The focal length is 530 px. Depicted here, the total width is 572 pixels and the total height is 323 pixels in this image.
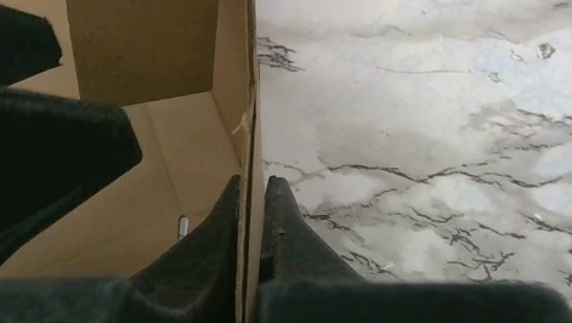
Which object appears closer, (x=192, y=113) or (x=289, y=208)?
(x=289, y=208)

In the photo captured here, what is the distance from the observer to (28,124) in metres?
0.09

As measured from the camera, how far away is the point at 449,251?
191 millimetres

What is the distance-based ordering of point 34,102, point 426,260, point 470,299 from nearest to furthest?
point 470,299 → point 34,102 → point 426,260

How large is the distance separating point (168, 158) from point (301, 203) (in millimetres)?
56

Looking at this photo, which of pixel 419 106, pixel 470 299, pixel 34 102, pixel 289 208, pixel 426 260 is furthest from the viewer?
pixel 419 106

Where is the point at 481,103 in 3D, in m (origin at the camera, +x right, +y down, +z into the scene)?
(0.078, -0.023, 0.209)

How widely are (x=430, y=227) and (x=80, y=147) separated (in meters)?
0.14

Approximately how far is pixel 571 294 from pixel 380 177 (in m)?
0.07

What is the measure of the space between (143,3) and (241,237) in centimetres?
6.7

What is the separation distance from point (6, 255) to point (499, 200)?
0.532ft

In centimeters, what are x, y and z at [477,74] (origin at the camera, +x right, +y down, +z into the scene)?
(7.8, -3.6, 21.3)

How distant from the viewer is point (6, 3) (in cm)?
24.3

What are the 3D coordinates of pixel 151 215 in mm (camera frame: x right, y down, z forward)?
(-51, 20, 203)

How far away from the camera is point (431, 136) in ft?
0.68

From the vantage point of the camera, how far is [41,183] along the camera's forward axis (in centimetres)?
9.5

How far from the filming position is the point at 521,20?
0.22 meters

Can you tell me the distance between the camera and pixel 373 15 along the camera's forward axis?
22.8 cm

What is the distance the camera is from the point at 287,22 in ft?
0.76

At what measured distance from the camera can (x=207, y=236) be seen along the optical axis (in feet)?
0.33

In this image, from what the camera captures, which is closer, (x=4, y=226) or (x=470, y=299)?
(x=470, y=299)

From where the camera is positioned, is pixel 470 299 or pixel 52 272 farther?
pixel 52 272

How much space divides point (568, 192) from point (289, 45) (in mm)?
123
